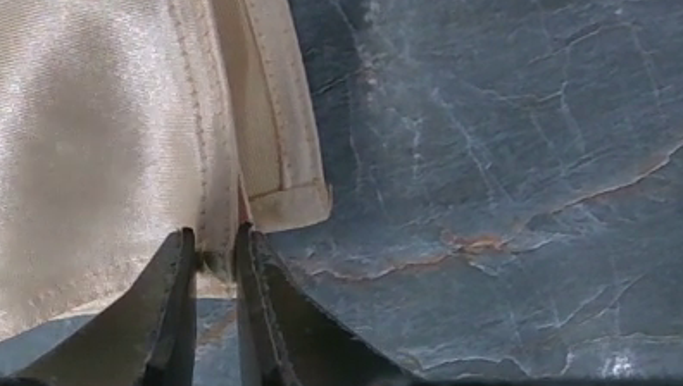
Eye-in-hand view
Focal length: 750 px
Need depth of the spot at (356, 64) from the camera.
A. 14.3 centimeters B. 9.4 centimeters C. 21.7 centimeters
A
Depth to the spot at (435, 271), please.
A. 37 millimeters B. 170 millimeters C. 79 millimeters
B
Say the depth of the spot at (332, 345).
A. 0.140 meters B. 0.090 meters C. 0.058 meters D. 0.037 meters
B
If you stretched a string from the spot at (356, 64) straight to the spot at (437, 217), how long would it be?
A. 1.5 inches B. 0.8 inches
A
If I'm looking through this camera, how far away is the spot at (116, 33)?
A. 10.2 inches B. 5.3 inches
B
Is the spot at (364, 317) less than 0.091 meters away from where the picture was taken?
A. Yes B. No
B
